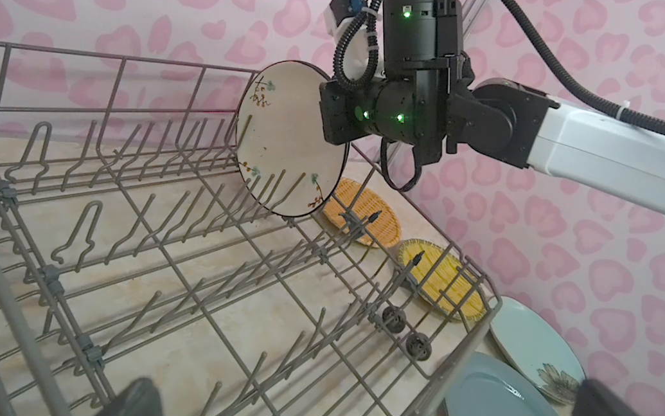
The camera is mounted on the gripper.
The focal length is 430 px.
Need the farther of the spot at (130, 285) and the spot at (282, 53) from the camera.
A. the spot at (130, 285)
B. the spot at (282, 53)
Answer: B
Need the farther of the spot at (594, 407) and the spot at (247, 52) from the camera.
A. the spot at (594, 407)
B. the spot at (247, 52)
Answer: B
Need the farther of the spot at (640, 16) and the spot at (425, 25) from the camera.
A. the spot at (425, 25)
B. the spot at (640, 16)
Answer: B
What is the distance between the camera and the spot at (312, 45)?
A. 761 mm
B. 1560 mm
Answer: A
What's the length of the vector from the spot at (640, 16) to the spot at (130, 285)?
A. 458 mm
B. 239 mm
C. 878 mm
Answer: C
